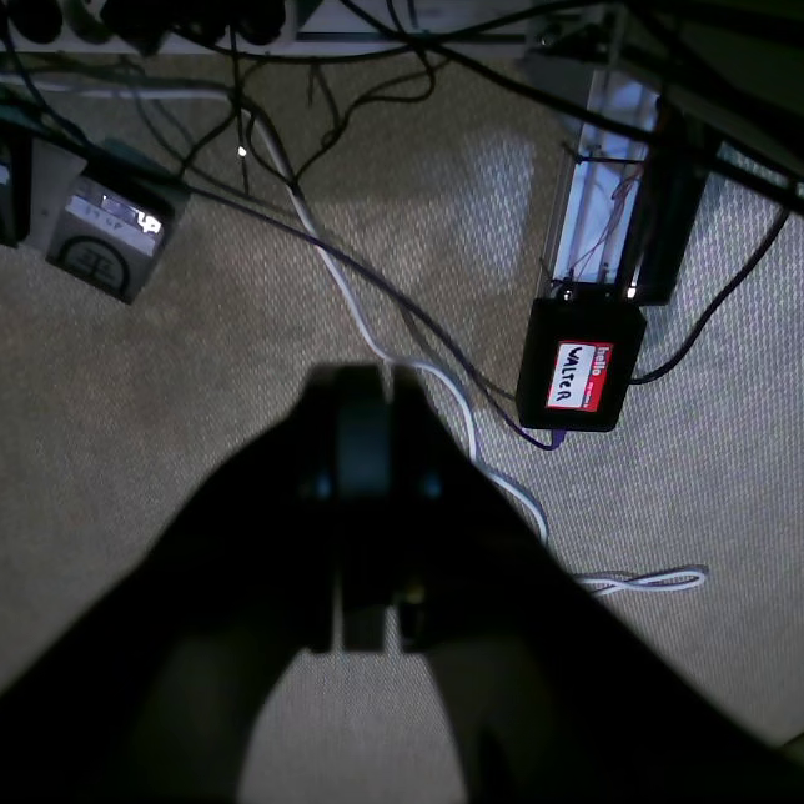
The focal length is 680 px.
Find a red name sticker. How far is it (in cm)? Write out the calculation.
Pixel: (581, 378)
Edges: (571, 409), (585, 344)
Apparent size = √((585 - 571)² + (409 - 344)²) = 66 px
Actual size ≈ 7.2 cm
Distance from the camera = focal length × actual size / apparent size = 680 × 7.2 / 66 = 74.2 cm
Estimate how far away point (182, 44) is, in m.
0.527
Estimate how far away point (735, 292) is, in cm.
70.3
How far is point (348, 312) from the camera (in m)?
0.741
